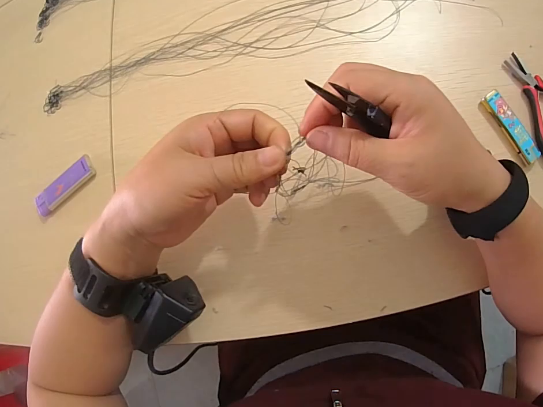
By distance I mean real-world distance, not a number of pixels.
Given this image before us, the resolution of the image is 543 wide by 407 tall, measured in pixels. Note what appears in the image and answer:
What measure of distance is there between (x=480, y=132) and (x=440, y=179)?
0.165m

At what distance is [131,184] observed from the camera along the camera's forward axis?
0.194m

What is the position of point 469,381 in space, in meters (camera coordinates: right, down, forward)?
(0.284, 0.256, 0.403)

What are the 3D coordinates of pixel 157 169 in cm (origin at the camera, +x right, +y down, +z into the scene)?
(-6.3, -1.9, 19.0)

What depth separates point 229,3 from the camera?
32.0 centimetres

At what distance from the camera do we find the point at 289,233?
29.2 cm

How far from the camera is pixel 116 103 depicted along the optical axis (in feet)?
1.033

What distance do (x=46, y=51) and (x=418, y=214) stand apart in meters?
0.441

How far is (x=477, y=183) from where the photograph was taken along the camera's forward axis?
179 millimetres

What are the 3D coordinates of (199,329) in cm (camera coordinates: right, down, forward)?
(-6.1, 10.8, 28.6)

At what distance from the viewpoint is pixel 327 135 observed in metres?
0.190

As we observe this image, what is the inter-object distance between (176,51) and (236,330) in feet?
0.873

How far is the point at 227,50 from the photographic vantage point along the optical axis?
1.032ft

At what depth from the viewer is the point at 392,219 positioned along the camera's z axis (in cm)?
28.8

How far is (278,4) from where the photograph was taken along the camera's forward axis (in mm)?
317

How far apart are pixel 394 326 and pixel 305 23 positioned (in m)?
0.355
